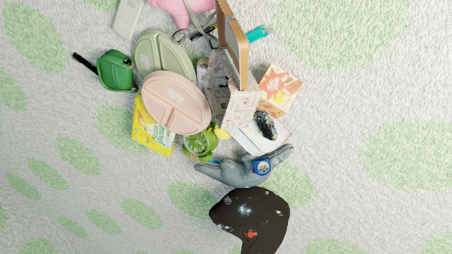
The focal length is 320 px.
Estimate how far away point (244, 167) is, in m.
1.022
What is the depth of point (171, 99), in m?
0.936
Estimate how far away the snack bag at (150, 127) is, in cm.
111.0
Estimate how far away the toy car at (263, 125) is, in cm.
85.7
